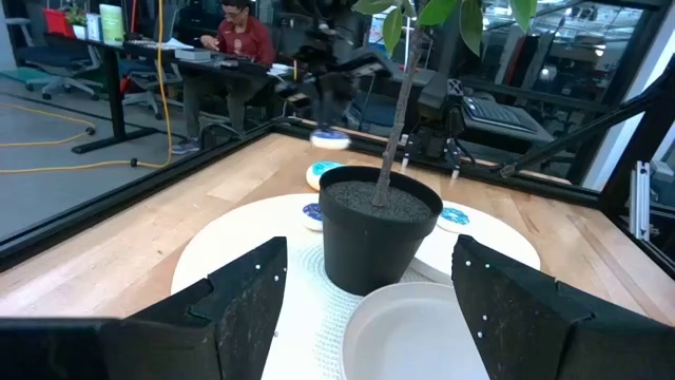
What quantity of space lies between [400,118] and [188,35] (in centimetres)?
292.4

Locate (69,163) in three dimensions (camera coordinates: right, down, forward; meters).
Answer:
(-1.776, -0.203, 2.210)

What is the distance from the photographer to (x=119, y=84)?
247.0 centimetres

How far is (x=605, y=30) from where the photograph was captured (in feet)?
9.931

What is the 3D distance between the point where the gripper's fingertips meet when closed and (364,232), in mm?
186

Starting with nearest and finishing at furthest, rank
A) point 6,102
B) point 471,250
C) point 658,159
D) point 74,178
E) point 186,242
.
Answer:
point 471,250 → point 186,242 → point 658,159 → point 74,178 → point 6,102

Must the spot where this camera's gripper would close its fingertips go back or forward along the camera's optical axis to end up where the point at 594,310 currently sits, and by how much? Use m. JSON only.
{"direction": "back", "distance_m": 0.046}

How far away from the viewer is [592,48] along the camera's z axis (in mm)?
3089

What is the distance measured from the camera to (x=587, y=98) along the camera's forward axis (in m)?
3.224

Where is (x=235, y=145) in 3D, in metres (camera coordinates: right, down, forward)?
(-0.200, -0.093, 0.650)

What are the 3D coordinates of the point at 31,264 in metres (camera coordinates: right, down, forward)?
(-0.281, 0.064, 0.307)

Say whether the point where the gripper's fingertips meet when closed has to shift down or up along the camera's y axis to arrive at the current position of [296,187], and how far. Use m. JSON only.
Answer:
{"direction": "up", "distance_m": 0.030}

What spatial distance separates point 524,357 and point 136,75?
3856mm

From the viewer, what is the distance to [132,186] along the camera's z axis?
0.441 metres

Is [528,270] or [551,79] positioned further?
[551,79]

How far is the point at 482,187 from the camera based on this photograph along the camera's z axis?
27.49 inches

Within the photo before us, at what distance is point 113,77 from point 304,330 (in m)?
2.818

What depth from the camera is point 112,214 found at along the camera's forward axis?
0.398 meters

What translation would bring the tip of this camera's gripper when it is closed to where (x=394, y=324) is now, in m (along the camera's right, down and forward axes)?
(0.039, 0.099, 0.198)

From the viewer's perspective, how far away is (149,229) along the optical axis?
38.3 cm

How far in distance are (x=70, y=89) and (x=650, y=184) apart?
15.077 ft

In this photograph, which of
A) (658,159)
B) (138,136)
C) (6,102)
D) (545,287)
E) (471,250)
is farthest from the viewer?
(6,102)

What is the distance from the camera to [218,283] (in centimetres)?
7.0

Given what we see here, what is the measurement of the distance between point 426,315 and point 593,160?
132.43 inches

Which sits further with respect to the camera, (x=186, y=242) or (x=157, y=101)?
(x=157, y=101)

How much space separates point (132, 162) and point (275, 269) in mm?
2699
